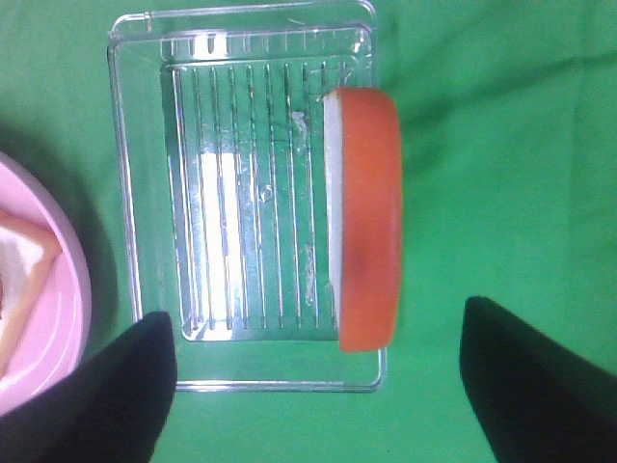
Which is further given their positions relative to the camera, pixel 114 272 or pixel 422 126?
pixel 114 272

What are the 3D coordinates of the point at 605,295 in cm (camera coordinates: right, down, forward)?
(17.6, 4.8, 28.8)

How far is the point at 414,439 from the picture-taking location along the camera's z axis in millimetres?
310

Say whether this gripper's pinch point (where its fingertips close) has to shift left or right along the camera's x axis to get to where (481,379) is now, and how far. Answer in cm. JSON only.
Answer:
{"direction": "right", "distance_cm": 3.8}

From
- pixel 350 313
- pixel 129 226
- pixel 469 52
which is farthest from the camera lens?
pixel 129 226

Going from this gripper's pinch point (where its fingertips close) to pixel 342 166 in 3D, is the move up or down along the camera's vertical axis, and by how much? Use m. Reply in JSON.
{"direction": "up", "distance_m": 0.048}

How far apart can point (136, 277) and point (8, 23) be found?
0.560 ft

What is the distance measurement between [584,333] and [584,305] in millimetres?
17

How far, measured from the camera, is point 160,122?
29.2 cm

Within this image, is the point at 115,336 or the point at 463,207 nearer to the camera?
the point at 463,207

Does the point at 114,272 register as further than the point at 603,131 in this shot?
Yes

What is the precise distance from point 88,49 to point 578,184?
299 mm

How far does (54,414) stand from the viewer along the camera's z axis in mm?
75

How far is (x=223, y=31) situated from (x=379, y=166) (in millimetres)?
170

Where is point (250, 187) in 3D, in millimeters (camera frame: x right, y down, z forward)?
(-36, -17, 295)

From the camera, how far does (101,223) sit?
304mm

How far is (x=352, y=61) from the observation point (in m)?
0.28

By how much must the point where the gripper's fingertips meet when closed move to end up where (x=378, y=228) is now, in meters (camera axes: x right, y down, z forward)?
(0.023, -0.027, 0.042)

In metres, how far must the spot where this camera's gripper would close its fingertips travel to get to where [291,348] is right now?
0.20

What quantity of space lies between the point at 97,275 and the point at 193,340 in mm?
74

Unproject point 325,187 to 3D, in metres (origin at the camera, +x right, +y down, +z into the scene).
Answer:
(0.010, -0.016, 0.292)

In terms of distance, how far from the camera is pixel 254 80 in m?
0.29

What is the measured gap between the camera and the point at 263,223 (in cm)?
29.7

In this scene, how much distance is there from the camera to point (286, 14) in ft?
0.92

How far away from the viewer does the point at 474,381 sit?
0.366 ft

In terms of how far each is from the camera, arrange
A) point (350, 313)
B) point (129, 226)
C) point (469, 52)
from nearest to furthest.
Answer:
point (350, 313), point (469, 52), point (129, 226)

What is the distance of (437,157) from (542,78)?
0.07 m
